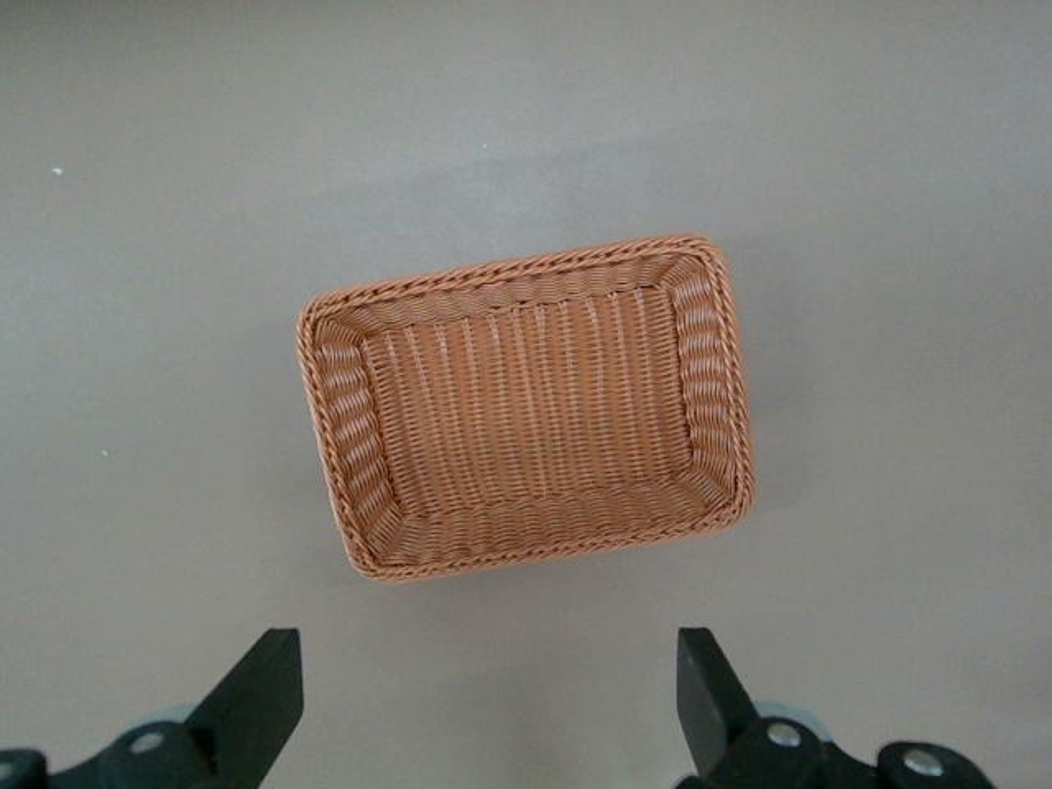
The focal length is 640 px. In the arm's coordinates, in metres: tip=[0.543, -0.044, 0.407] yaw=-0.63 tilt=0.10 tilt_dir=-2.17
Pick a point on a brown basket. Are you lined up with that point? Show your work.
Brown basket: pixel (538, 406)
Spot straight below the gripper: (517, 386)
Error right in the picture ~ 0.017 m
Error up in the picture ~ -0.018 m
Picture right, in the arm's axes = (cos(yaw), sin(yaw)) = (cos(-0.63), sin(-0.63)) = (0.808, -0.589)
Picture up, in the arm's axes = (-sin(yaw), cos(yaw)) = (0.589, 0.808)
Move = error right * picture right + error up * picture up = 0.017 * (0.808, -0.589) + (-0.018) * (0.589, 0.808) = (0.003, -0.025) m
Target = tip + move = (0.543, -0.044) + (0.003, -0.025) = (0.546, -0.069) m
Length of the move = sqrt(0.003**2 + (-0.025)**2) = 0.025 m
Lined up (within 0.02 m)? 0.025 >= 0.02, so no
